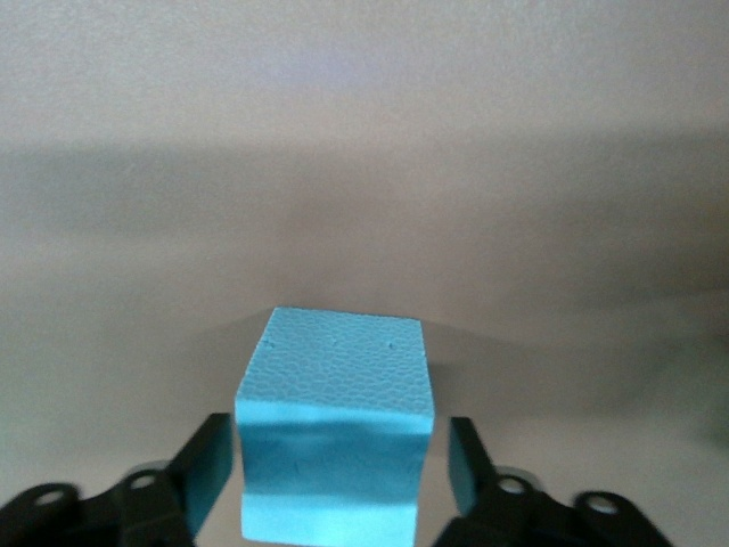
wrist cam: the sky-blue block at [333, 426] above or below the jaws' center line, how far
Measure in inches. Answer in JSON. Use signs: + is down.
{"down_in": -0.9}
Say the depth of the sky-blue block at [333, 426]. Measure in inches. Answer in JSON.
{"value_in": 5.0}
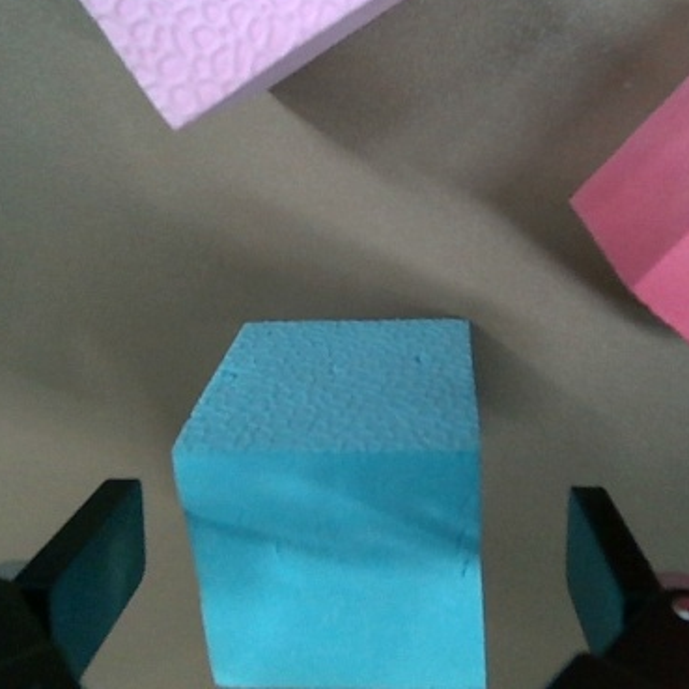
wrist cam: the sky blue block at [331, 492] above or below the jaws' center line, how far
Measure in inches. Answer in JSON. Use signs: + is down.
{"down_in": -0.8}
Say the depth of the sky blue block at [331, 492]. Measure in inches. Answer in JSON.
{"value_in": 5.3}
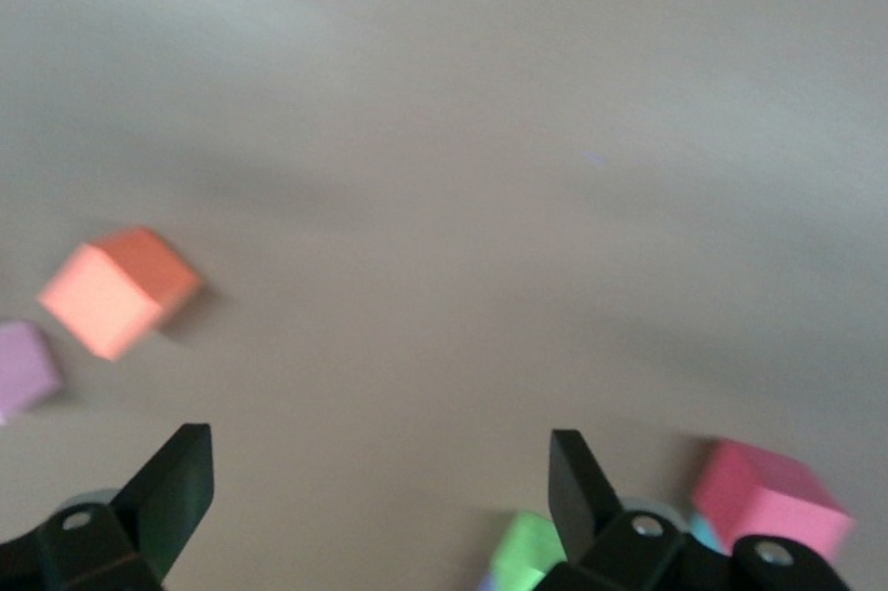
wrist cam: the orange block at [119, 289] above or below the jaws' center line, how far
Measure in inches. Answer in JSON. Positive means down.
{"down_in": -0.4}
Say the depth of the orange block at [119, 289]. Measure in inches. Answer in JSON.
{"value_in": 15.3}
